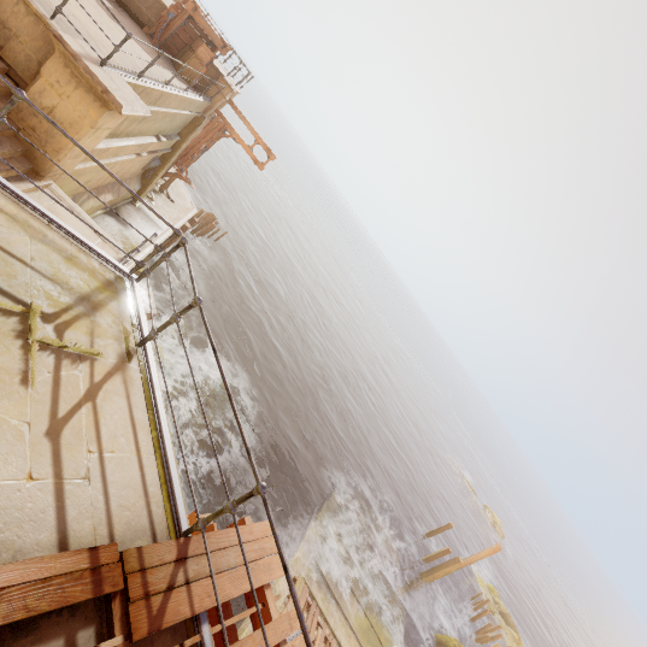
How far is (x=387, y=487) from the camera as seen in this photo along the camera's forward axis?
32.0 meters

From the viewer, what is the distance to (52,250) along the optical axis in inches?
173

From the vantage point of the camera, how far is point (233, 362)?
2266 centimetres

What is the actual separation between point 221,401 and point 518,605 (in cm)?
4777

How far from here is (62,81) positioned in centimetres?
690

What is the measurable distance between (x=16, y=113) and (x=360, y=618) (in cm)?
2081

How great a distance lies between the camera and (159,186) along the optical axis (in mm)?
22010

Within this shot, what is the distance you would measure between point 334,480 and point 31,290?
23621 millimetres

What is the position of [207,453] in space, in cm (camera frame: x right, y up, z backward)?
(-466, -521, -1564)

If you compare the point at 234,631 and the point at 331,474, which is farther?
the point at 331,474

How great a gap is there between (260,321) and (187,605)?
27.2m

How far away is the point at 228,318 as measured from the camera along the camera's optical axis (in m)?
25.4

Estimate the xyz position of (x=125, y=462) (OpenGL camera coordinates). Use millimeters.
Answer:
(-1850, -1290, -3630)

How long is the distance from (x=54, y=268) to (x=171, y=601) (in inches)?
139

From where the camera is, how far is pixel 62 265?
14.3 ft

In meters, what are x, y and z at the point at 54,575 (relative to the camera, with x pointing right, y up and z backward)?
(-1.77, -1.65, -2.57)

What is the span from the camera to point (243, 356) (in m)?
24.3

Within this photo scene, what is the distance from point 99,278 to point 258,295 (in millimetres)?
28244

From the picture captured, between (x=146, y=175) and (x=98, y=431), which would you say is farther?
(x=146, y=175)

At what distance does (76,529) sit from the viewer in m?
2.95

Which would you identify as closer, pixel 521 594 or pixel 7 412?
pixel 7 412

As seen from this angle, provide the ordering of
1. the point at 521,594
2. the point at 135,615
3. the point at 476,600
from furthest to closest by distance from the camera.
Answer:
the point at 521,594 > the point at 476,600 > the point at 135,615

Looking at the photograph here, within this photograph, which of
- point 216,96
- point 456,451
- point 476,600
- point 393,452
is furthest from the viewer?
point 456,451
